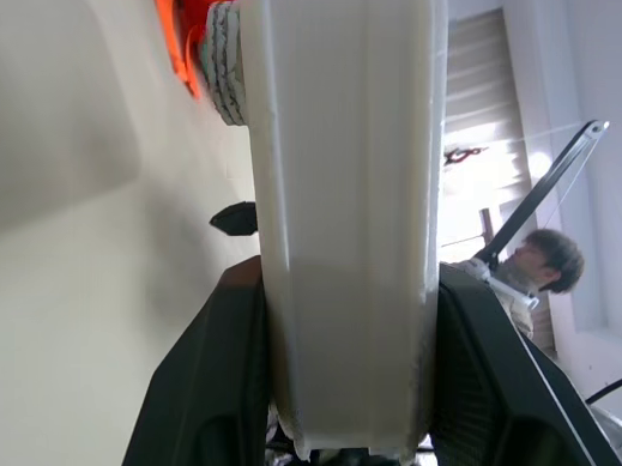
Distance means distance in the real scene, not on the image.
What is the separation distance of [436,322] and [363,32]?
45 mm

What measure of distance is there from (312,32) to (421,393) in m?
0.06

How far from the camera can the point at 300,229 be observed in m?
0.07

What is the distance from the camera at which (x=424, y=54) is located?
0.07m

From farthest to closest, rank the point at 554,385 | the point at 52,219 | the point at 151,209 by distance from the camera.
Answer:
the point at 151,209 → the point at 52,219 → the point at 554,385

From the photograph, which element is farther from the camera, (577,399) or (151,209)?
(151,209)

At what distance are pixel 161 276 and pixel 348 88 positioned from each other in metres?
0.19

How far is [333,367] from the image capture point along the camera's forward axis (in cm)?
7.4

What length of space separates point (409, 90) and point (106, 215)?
0.16m

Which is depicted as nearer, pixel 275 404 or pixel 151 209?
pixel 275 404

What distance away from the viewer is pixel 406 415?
7.5 centimetres

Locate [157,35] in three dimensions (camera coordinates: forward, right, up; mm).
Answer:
(324, -107, 138)

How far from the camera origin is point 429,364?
0.243 feet

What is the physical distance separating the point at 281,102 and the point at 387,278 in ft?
0.10

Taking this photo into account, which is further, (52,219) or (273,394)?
(52,219)

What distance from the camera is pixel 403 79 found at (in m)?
0.07

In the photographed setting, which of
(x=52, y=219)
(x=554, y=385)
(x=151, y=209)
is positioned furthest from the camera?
(x=151, y=209)

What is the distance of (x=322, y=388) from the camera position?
75 millimetres

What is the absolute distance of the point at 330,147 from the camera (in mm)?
69

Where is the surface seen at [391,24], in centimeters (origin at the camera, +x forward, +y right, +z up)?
(6.7, 1.1, 3.0)

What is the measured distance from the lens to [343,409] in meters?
0.08

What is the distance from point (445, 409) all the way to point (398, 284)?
0.069 ft

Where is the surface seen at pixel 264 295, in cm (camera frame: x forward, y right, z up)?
(7.4, -0.7, -1.0)
